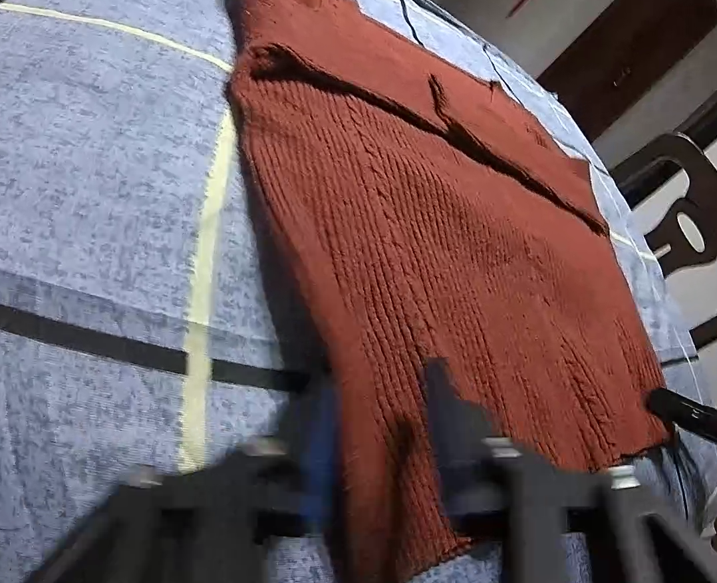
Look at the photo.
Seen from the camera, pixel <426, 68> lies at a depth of 30.3 centimeters.
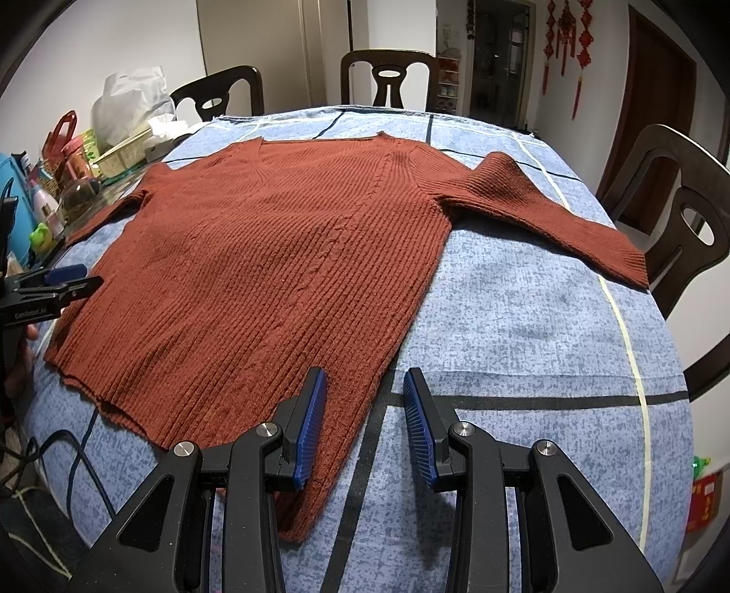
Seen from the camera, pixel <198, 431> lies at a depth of 10.6 centimeters.
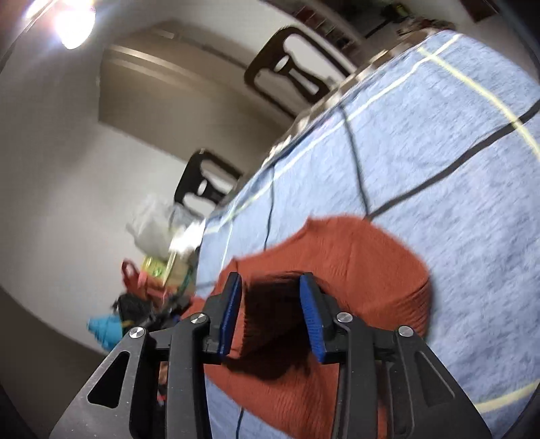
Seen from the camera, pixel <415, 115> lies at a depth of 14.2 centimeters.
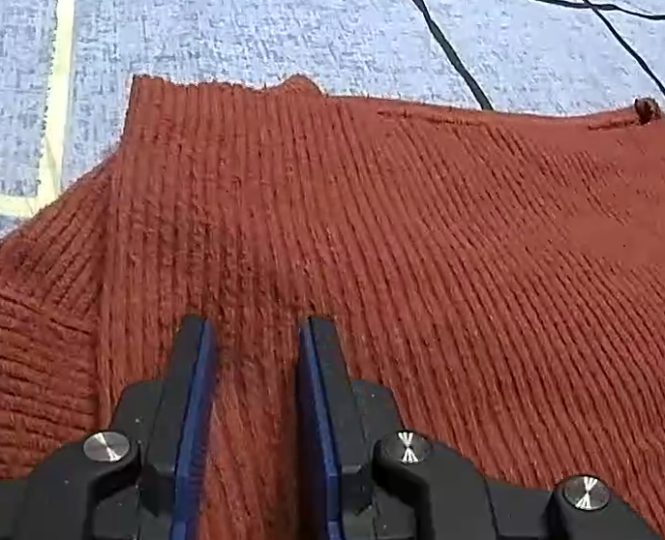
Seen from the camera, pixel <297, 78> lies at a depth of 19.9 centimeters.
